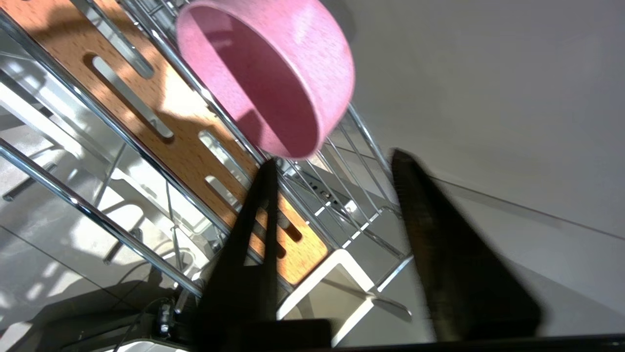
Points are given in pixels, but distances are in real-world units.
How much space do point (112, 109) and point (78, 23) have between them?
43 mm

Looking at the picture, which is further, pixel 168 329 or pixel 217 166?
pixel 168 329

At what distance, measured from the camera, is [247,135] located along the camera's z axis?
0.21 m

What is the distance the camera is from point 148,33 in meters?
0.17

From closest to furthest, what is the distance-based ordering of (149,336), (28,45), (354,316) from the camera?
(28,45)
(354,316)
(149,336)

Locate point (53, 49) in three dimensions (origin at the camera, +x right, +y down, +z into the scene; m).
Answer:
(-0.125, -0.064, 0.156)

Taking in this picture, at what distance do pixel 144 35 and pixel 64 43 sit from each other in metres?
0.04

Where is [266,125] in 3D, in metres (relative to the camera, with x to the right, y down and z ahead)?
(-0.031, -0.038, 0.224)

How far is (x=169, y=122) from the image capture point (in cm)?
18.4

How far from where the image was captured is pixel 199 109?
0.623ft

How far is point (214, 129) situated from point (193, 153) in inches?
0.74

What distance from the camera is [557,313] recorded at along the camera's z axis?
25.8 cm

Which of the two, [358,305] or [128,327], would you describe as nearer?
[358,305]

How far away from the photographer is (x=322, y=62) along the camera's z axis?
0.17 m

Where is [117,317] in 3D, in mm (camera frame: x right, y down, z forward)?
(-372, 266, 615)

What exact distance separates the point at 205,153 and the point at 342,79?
9.4cm

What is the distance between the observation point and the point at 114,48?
0.17 metres

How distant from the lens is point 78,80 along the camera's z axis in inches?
6.40

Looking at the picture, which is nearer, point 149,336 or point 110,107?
point 110,107

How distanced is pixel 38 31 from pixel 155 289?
648mm

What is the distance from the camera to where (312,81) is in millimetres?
160

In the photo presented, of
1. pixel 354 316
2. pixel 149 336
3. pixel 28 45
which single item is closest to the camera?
pixel 28 45
